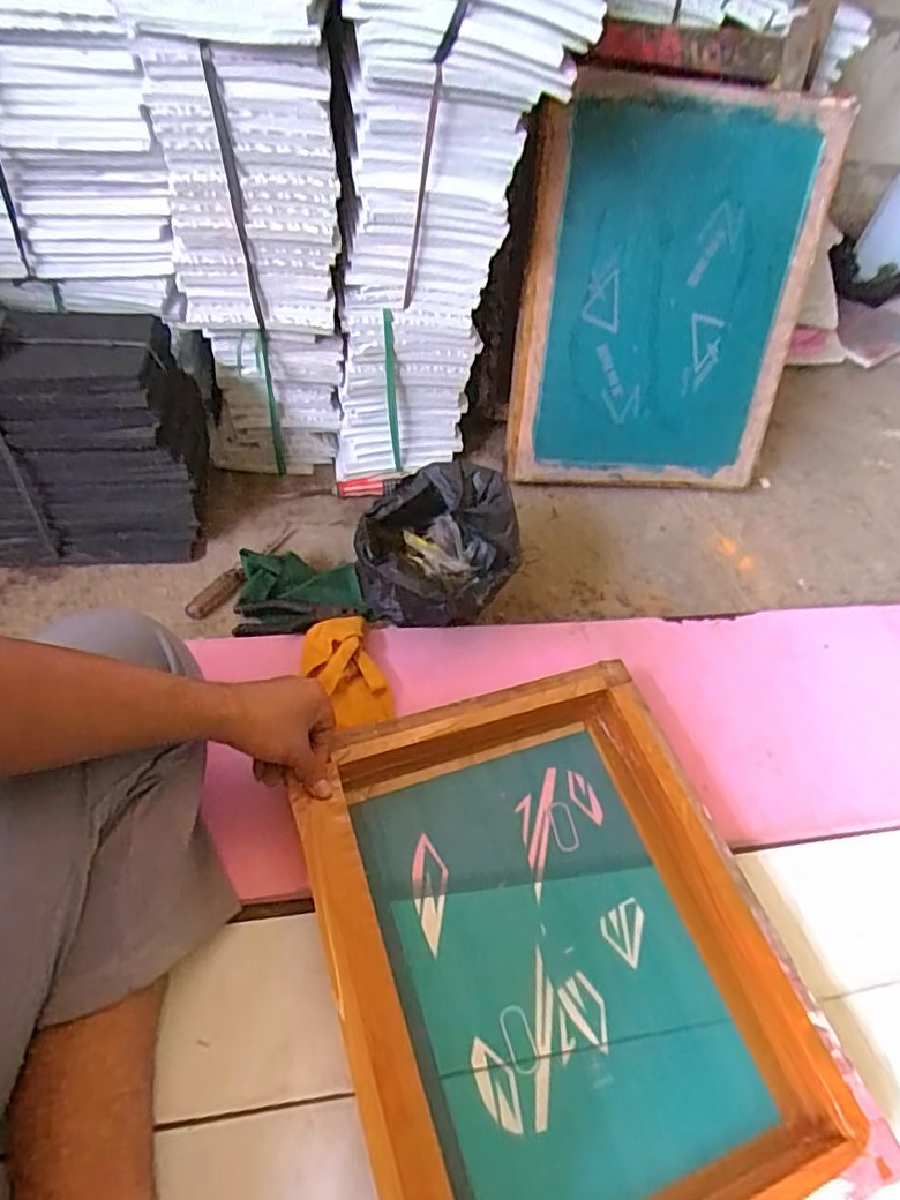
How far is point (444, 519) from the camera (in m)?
0.688
